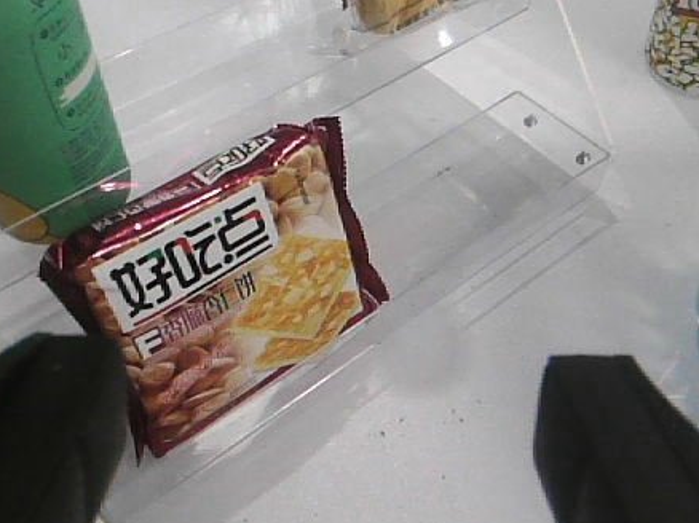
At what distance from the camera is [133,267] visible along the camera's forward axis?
323 millimetres

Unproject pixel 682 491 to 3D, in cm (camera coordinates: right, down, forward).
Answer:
(3.4, 2.3, 8.2)

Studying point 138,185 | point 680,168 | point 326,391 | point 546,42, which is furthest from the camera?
point 546,42

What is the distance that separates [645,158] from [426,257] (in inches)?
6.66

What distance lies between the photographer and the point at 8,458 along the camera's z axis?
0.276 feet

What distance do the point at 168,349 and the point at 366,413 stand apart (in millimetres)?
115

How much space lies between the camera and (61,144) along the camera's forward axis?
1.033 ft

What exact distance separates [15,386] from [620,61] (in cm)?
56.6

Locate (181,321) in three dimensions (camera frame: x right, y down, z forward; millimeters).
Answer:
(-74, 26, 346)

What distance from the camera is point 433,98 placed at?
56.0 centimetres

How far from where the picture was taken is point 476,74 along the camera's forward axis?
0.58m

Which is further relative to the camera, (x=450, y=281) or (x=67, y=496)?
(x=450, y=281)

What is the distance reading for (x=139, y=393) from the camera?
349 mm

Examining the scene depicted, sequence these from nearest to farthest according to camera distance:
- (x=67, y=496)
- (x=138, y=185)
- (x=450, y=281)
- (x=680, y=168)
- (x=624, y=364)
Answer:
(x=67, y=496), (x=624, y=364), (x=138, y=185), (x=450, y=281), (x=680, y=168)

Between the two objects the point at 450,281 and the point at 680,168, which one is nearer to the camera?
the point at 450,281

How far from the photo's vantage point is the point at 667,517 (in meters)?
0.08

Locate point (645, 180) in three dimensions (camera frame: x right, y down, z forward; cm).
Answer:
(19.1, -5.2, 50.6)

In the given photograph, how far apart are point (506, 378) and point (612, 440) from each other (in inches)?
13.29

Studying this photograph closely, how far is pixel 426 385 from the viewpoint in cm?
41.9

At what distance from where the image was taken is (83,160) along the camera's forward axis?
12.91 inches

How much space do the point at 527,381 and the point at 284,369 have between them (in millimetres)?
129

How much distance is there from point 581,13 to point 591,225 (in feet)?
0.73

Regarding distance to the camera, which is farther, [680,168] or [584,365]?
[680,168]
